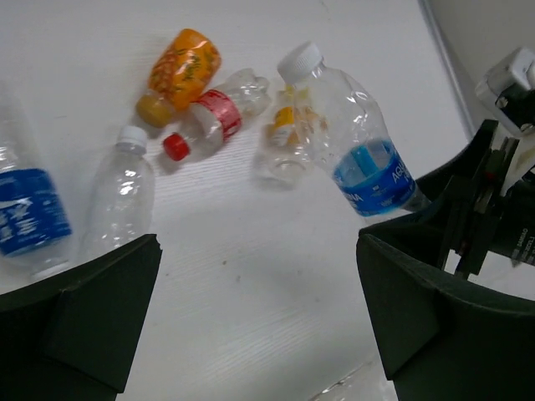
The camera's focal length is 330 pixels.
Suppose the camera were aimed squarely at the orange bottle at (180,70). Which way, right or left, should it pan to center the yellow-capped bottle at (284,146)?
Right.
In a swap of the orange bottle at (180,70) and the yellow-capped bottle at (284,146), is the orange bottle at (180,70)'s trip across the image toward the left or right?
Right.
